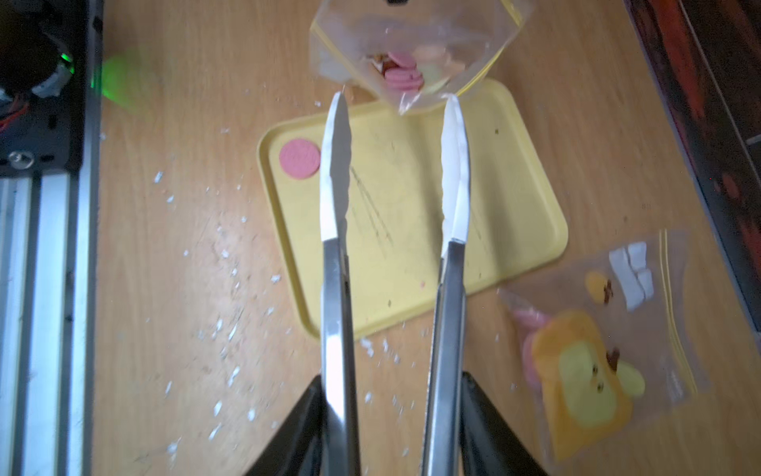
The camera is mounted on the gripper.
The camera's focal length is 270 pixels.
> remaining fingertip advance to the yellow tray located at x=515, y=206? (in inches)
9.2 inches.
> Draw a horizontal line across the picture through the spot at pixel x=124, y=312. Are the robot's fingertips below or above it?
Below.
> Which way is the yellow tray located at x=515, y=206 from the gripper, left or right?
Right.
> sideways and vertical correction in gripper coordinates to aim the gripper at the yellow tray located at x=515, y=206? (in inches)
Right: 5.9 inches, down: 0.9 inches.
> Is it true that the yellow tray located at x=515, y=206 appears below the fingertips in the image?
No.
